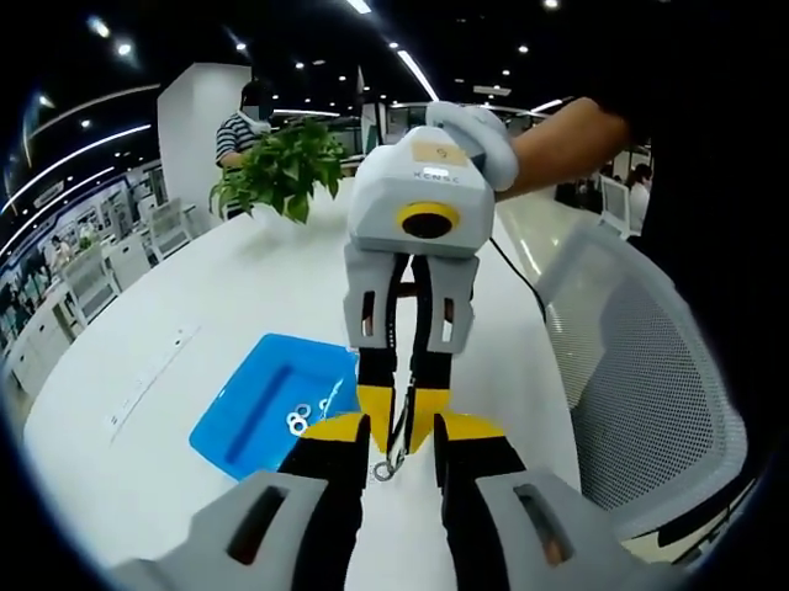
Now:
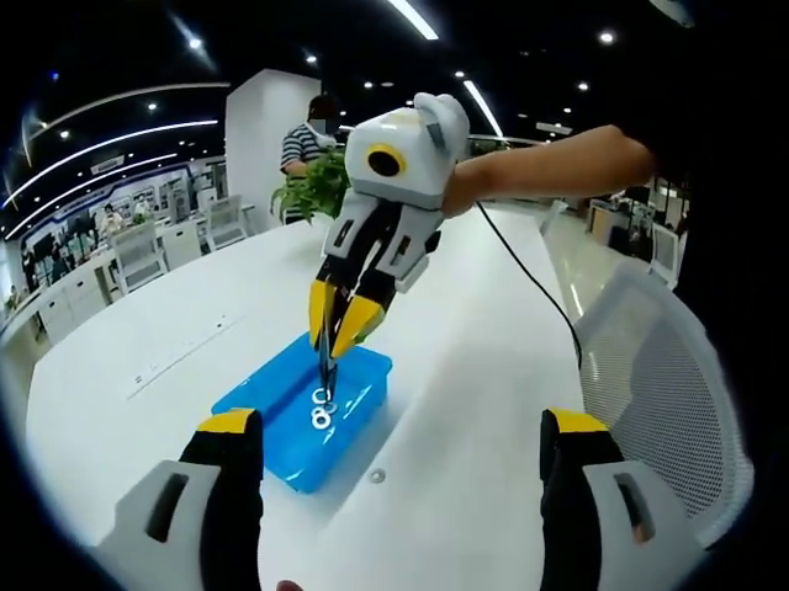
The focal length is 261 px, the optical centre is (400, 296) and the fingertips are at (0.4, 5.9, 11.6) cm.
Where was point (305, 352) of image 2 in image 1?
[268, 355]
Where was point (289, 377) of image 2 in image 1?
[258, 387]
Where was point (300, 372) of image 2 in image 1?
[267, 378]
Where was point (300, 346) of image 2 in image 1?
[262, 350]
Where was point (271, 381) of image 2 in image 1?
[241, 395]
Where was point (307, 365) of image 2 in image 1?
[273, 369]
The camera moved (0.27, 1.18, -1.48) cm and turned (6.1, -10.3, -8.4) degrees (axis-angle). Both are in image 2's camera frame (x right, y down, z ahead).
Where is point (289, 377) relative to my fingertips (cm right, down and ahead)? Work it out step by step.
Match in image 1: (258, 387)
Lens distortion: too large to triangulate
Depth ≈ 28.2 cm
Right of the camera ≈ -13.3 cm
Down from the camera ≈ 9.7 cm
From the fingertips = (right, down, depth) − fingertips = (-13.3, 9.7, 28.2) − (0.4, 5.9, 11.6) = (-13.7, 3.8, 16.6) cm
Between the fingers? no
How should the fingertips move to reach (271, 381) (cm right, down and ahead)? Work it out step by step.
Match in image 1: (241, 395)
Lens distortion: too large to triangulate
Depth ≈ 25.8 cm
Right of the camera ≈ -14.5 cm
Down from the camera ≈ 9.5 cm
From the fingertips = (right, down, depth) − fingertips = (-14.5, 9.5, 25.8) − (0.4, 5.9, 11.6) = (-14.9, 3.6, 14.2) cm
Between the fingers? no
